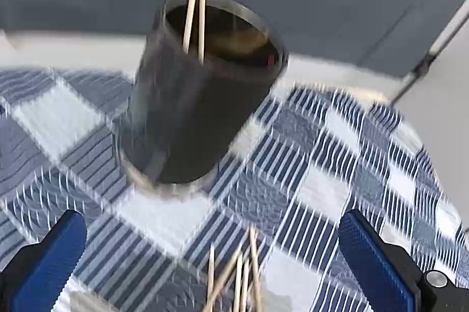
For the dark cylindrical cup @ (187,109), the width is 9.2 cm.
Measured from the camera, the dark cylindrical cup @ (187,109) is 21.8 cm away.
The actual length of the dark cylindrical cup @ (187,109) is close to 18.7 cm.
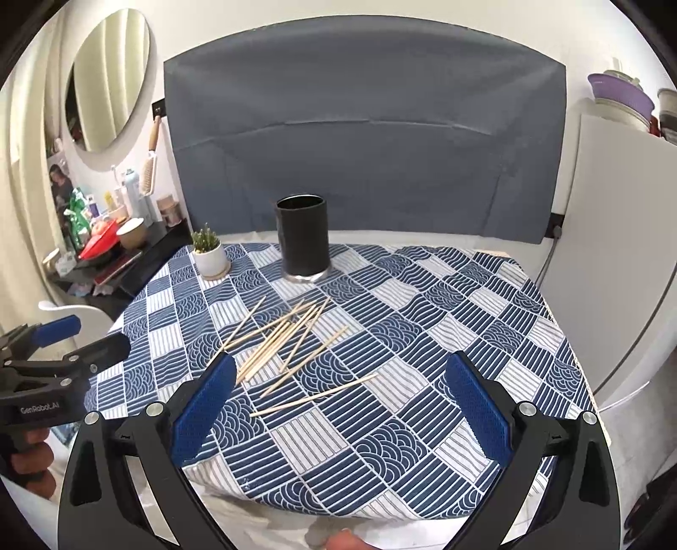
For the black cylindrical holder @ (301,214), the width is 9.9 cm.
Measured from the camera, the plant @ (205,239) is 53.5 cm away.
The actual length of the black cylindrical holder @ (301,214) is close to 18.8 cm.
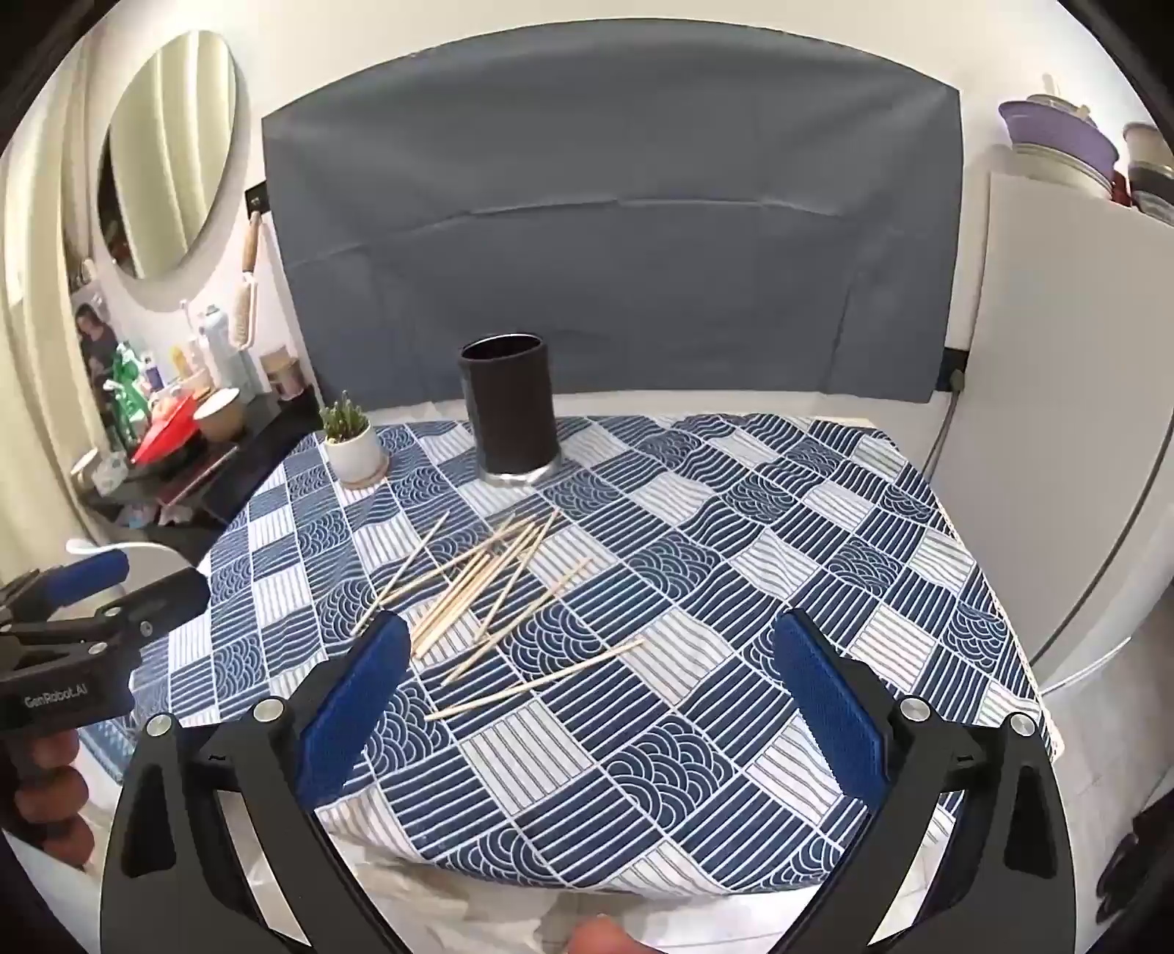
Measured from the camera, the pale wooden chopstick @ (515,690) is 33.0 cm away.
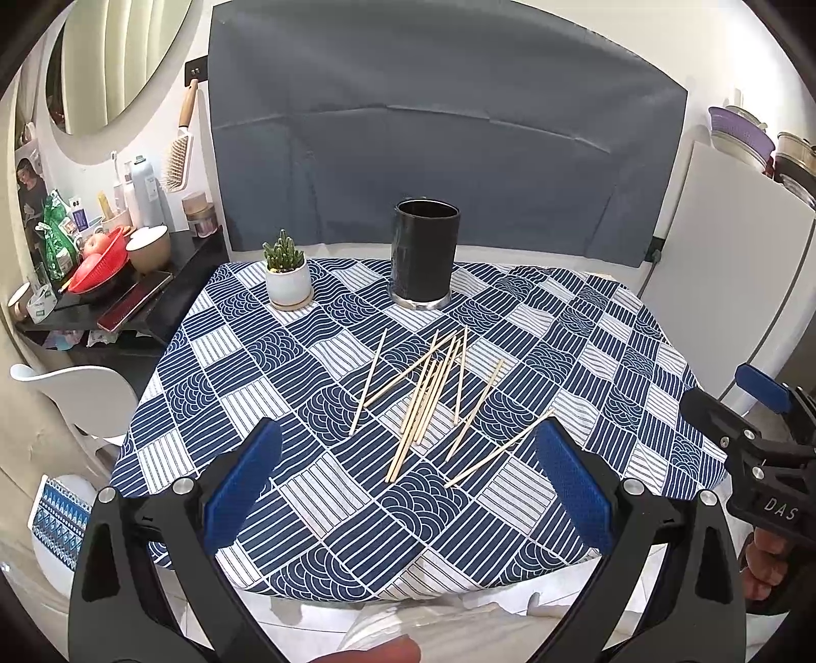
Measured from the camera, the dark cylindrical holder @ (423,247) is 46.1 cm away.
